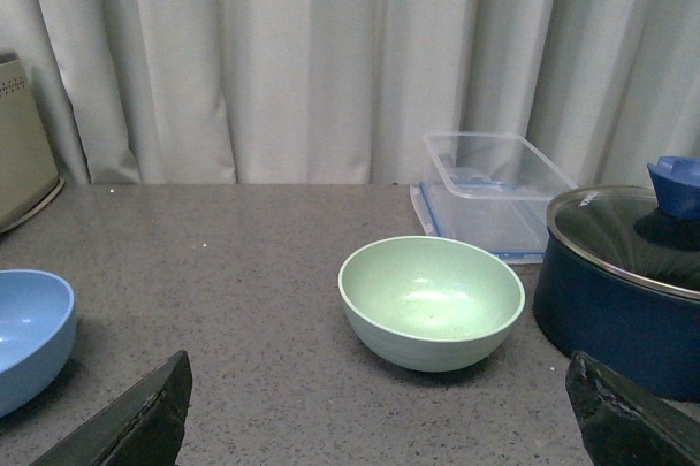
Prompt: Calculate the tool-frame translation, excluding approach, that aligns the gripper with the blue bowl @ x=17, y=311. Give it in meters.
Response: Left 0.263 m; down 0.150 m.

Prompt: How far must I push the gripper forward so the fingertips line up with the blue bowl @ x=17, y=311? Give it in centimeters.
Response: Roughly 22.1 cm.

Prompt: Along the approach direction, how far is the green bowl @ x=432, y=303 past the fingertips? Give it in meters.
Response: Roughly 0.252 m.

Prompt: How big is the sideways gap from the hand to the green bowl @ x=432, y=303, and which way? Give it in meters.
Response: Right 0.078 m.

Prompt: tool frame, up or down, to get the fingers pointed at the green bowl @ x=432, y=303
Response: Down.

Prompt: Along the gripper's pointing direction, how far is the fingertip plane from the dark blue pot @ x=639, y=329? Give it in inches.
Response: Roughly 6.5 in.

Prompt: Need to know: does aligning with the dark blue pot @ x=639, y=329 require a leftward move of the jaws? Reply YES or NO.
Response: NO.

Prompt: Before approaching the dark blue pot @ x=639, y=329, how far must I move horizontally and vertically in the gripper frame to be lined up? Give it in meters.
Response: Right 0.197 m; down 0.123 m.

